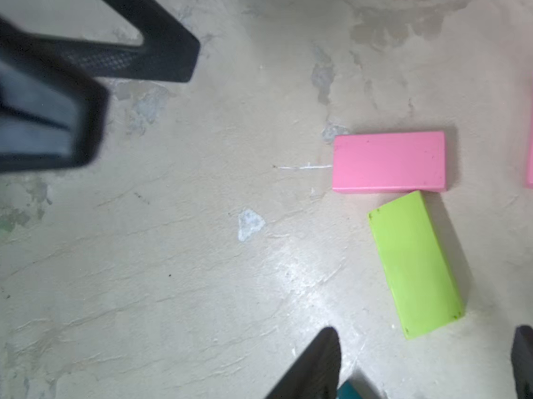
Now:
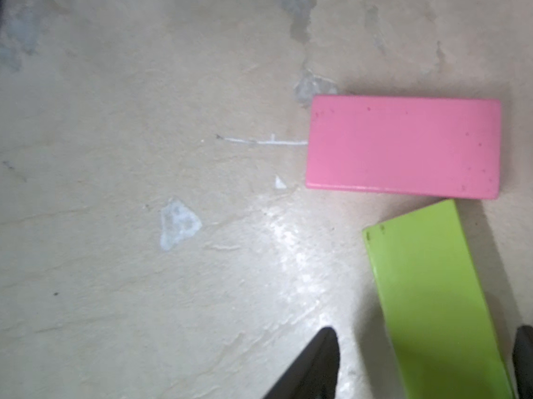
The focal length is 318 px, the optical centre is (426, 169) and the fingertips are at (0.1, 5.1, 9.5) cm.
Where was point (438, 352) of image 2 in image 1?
[414, 282]
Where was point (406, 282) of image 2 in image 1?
[393, 244]
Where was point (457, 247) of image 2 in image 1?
[422, 219]
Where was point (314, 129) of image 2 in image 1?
[336, 156]
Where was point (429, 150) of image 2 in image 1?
[404, 163]
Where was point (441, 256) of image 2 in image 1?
[413, 226]
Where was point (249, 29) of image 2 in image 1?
[292, 98]
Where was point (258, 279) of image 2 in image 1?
[302, 254]
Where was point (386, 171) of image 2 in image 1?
[380, 178]
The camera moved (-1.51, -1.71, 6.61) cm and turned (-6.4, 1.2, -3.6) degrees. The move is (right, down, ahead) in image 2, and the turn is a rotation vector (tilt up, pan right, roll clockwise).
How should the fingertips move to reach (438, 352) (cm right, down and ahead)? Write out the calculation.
Same point in image 1: (414, 282)
Lens distortion: small
Corrected for the turn = (414, 282) rotated by (6.4, -1.2, 3.6) degrees = (402, 242)
Disparity in y = 242 - 352 = -110 px
Pixels from centre = 242 - 169 = 73 px
Depth = (focal length * move down - pixels from centre * move ahead) / disparity = (318 * (-1.71) - 73 * 6.61) / (-110) = (-543.78 - 482.53) / (-110) = -1026.31 / (-110) = 9.3 cm
Right of the camera ~ 0.4 cm
Down from the camera ~ 5.0 cm
From the fingertips = (right, down, depth) - fingertips = (0.4, 5.0, 9.3) - (0.1, 5.1, 9.5) = (0.3, -0.1, -0.2) cm
Would the fingertips close on that exact spot? yes
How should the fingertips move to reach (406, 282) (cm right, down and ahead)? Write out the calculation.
Same point in image 1: (393, 244)
Lens distortion: small
Corrected for the turn = (393, 244) rotated by (6.4, -1.2, 3.6) degrees = (383, 205)
Disparity in y = 205 - 282 = -77 px
Pixels from centre = 205 - 169 = 36 px
Depth = (focal length * move down - pixels from centre * move ahead) / disparity = (318 * (-1.71) - 36 * 6.61) / (-77) = (-543.78 - 237.96) / (-77) = -781.74 / (-77) = 10.2 cm
Right of the camera ~ -0.6 cm
Down from the camera ~ 3.4 cm
From the fingertips = (right, down, depth) - fingertips = (-0.6, 3.4, 10.2) - (0.1, 5.1, 9.5) = (-0.7, -1.7, 0.7) cm
Would the fingertips close on that exact spot? maybe
